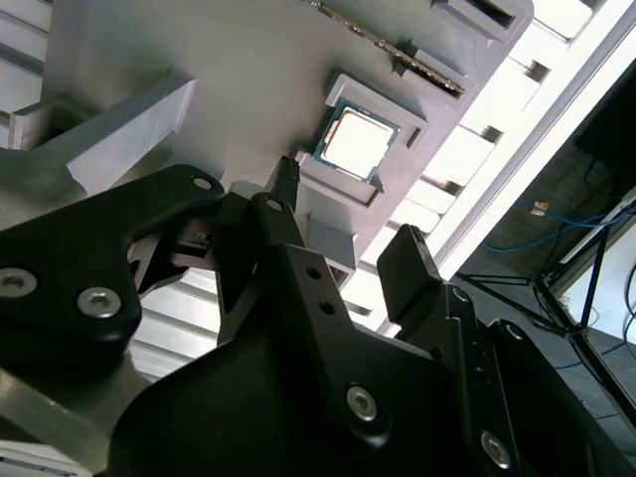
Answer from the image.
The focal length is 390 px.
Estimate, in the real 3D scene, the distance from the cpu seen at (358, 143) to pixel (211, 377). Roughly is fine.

18 centimetres

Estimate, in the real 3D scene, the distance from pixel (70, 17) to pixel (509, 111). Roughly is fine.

24 centimetres

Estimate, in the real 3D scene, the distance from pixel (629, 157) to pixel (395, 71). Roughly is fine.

119 centimetres

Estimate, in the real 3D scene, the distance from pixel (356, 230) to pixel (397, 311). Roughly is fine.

13 centimetres

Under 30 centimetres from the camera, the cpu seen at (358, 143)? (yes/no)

Yes

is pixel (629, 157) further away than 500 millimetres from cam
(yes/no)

Yes

